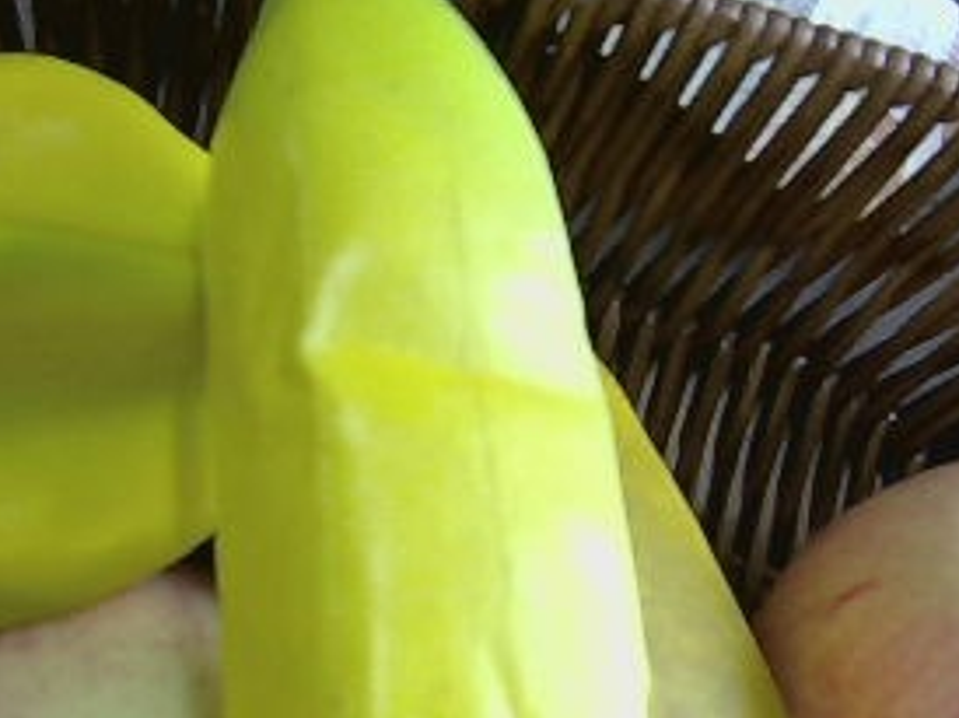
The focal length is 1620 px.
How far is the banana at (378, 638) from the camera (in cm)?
12.2
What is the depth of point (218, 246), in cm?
12.8
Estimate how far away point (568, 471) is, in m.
0.12
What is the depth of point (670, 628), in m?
0.16
